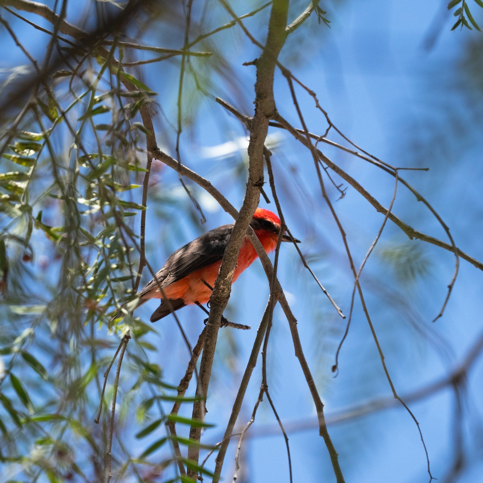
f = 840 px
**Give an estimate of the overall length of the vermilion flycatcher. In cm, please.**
13.0 cm.

